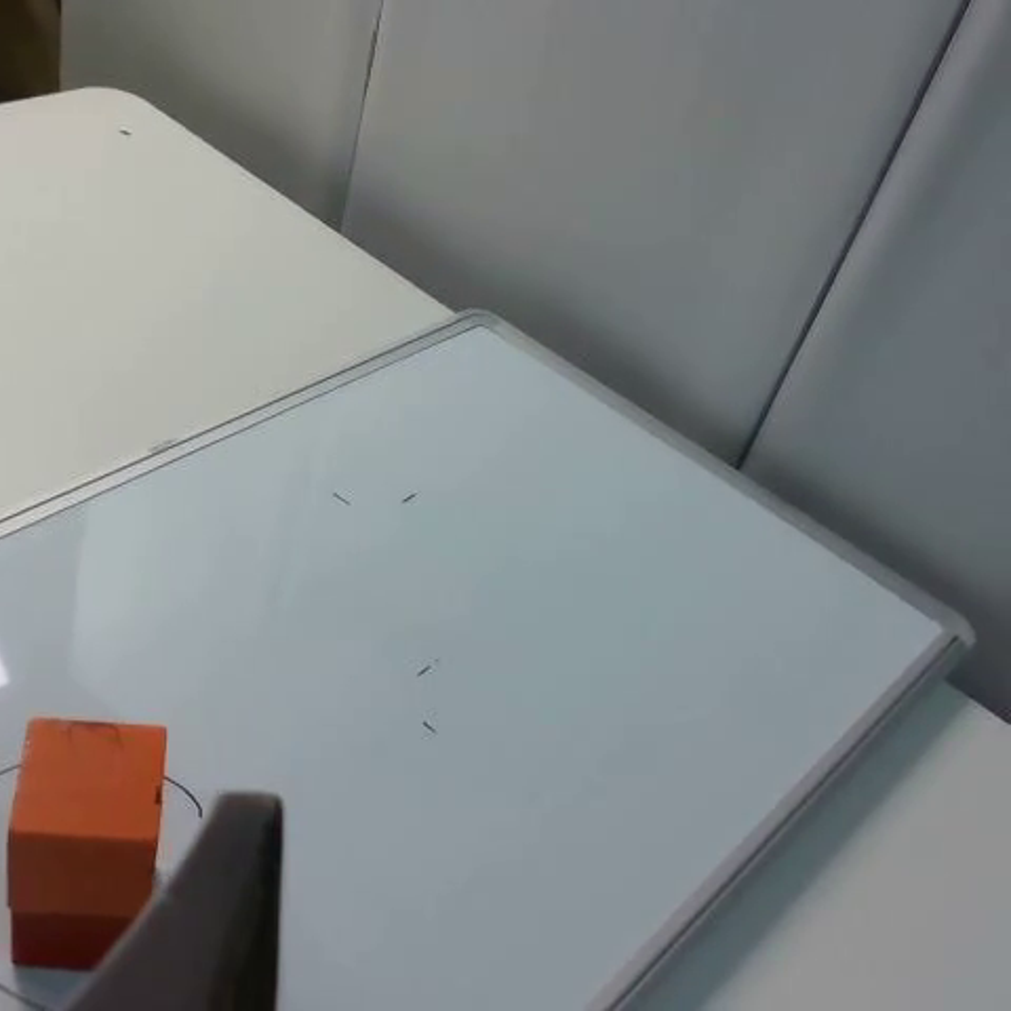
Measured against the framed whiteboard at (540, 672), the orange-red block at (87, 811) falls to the left in the image.
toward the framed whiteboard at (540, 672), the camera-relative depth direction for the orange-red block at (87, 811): farther
